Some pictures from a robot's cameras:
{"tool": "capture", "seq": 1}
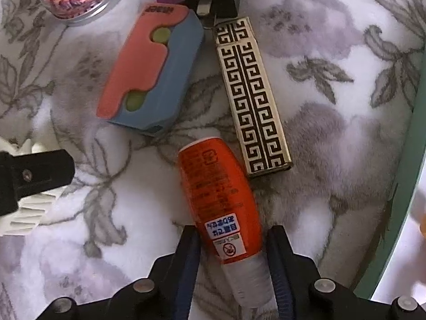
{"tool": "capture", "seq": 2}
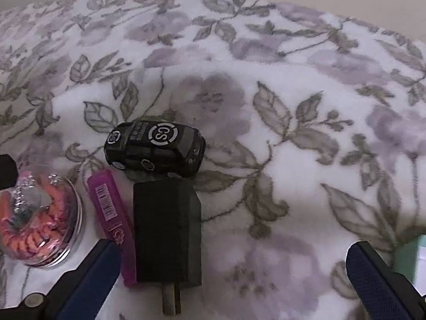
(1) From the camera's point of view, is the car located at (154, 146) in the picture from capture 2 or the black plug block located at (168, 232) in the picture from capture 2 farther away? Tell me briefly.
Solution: That would be the car.
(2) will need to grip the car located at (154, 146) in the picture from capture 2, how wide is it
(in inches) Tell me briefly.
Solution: 1.4 inches
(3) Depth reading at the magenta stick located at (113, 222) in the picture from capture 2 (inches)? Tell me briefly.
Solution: Around 6.2 inches.
